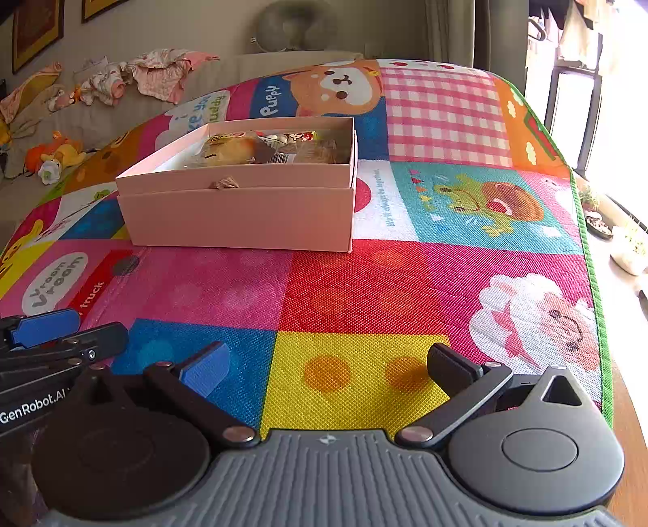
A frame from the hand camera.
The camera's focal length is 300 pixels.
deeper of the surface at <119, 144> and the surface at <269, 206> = surface at <119, 144>
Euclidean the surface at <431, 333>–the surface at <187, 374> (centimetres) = 13
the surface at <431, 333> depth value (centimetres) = 17
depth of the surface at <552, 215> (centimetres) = 29
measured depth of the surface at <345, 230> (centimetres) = 21
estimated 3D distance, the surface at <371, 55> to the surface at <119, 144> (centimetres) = 103
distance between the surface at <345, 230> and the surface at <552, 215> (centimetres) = 27
